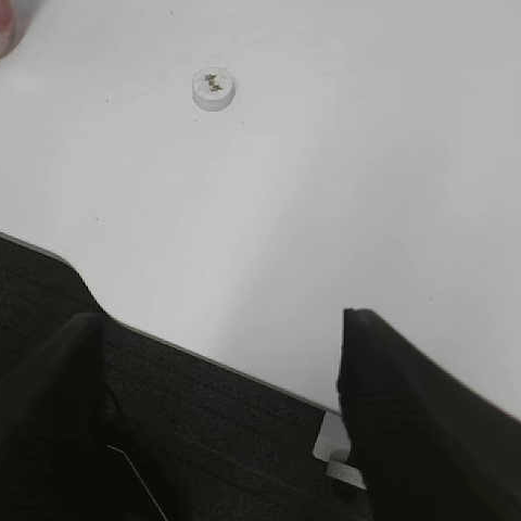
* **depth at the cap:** 37 cm
